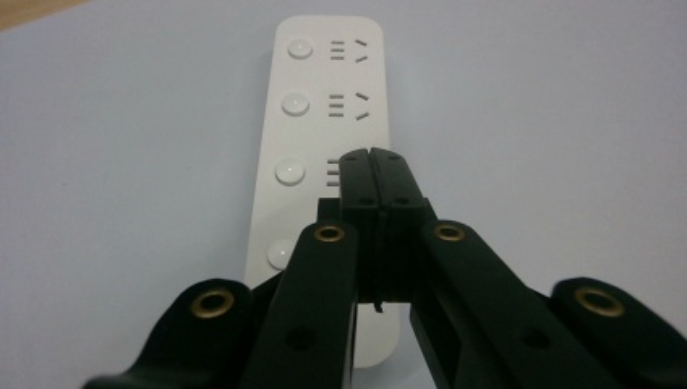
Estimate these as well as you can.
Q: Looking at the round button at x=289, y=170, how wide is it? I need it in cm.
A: 1.4 centimeters
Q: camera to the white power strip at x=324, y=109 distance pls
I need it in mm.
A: 196 millimeters
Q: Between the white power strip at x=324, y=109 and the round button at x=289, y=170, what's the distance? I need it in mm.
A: 44 millimeters
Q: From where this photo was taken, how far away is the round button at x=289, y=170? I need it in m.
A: 0.177 meters
